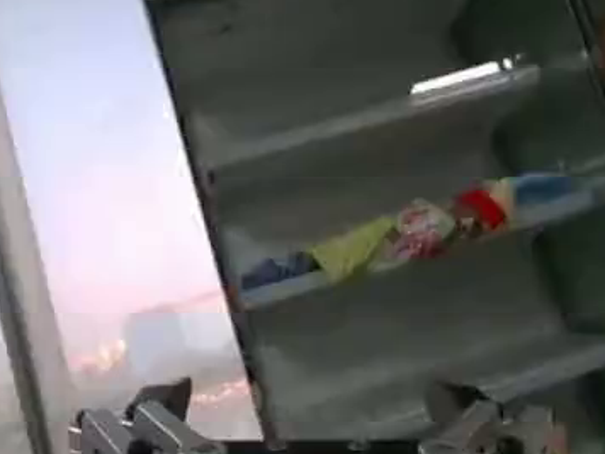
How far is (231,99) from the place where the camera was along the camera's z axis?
170.8 cm

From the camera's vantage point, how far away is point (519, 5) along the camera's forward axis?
1490 millimetres

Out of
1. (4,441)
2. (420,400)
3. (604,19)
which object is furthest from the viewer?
(4,441)

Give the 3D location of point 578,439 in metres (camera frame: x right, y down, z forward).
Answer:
(0.774, 0.599, 1.584)

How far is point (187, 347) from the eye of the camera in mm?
1533

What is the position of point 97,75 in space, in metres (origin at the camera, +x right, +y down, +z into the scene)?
(-0.588, -0.431, 1.591)

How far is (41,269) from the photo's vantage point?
1.76 m

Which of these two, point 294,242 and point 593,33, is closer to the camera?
point 593,33

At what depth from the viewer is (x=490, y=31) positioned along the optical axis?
64.18 inches

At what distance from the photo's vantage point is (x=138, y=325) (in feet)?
4.98

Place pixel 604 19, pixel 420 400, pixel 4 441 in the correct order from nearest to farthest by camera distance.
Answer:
1. pixel 420 400
2. pixel 604 19
3. pixel 4 441

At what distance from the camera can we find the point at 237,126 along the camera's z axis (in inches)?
66.89

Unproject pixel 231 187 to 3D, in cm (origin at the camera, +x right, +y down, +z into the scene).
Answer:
(-20.1, -10.7, 157.2)

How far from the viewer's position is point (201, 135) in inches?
66.50

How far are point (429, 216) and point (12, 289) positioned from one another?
1.31 meters

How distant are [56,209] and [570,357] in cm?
136.0

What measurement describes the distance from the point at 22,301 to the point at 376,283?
3.657 feet

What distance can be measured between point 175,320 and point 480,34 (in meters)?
1.20

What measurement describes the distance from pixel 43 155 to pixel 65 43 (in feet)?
1.10

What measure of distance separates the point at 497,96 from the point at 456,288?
551mm

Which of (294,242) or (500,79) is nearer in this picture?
(500,79)

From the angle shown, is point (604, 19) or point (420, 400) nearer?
point (420, 400)

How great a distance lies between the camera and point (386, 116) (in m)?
1.36
